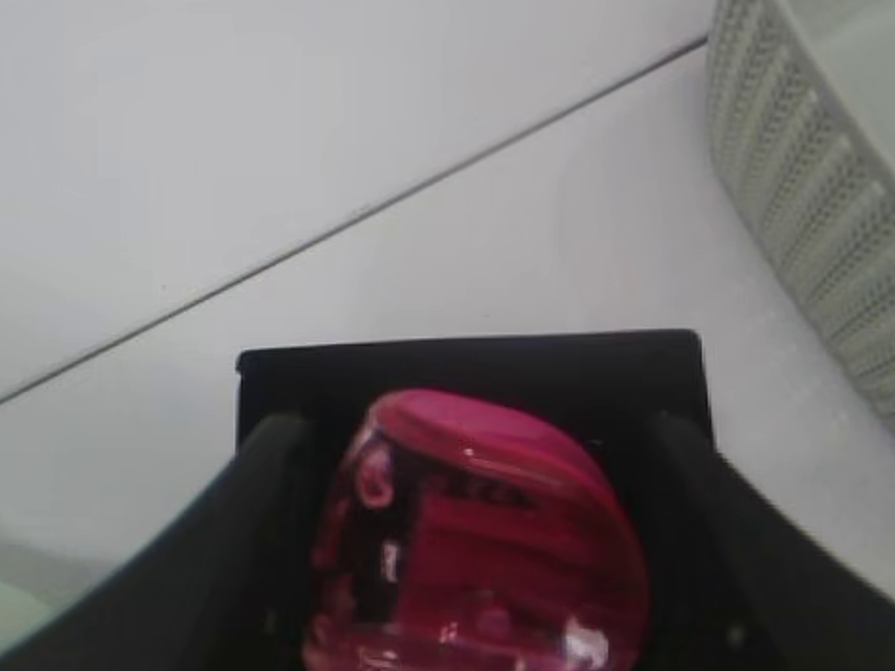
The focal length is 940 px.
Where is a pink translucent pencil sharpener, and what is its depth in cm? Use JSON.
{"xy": [479, 566], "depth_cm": 10.7}
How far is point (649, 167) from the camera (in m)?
0.27
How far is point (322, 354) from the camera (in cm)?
14.3
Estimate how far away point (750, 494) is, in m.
0.10
